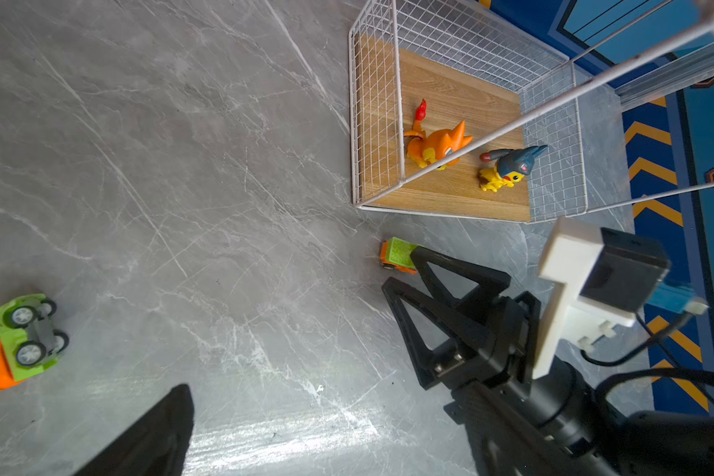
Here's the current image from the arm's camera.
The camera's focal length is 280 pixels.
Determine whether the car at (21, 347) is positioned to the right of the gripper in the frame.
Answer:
no
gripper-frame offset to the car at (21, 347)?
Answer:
18.5 centimeters to the left; 4.0 centimeters down; 6.4 centimeters forward
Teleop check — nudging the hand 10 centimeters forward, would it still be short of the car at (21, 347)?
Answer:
no
